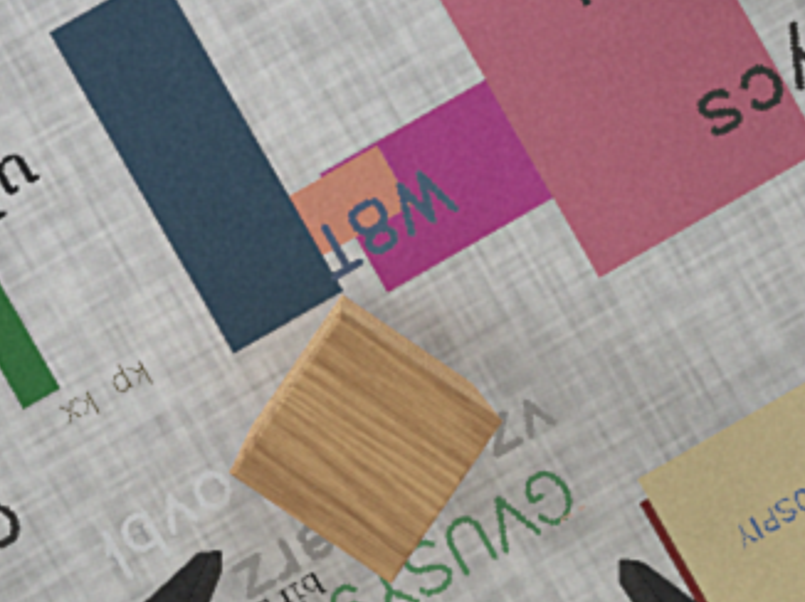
Along the direction of approach, how far does the block lie ahead of the tips?
1. 2.6 cm
2. 1.4 cm
3. 5.1 cm
Answer:
3
Are my fingertips within 3 cm of the surface at (x=359, y=339)?
1. Yes
2. No
Answer:
2
Compute the distance along the gripper's forward axis from the finger tips to the surface at (x=151, y=30).
1. 6.3 cm
2. 16.9 cm
3. 10.3 cm
Answer:
3
To line the hand up with the block, how far left or right, and how far up or down in centimeters?
Answer:
left: 1.0 cm, then up: 0.8 cm
Is the surface at (x=151, y=30) found on the right side of the jaws from the camera's view?
1. Yes
2. No
Answer:
2
wrist camera vertical offset from the gripper's centerline to the surface at (x=151, y=30)
1. up: 12.2 cm
2. down: 12.2 cm
Answer:
1
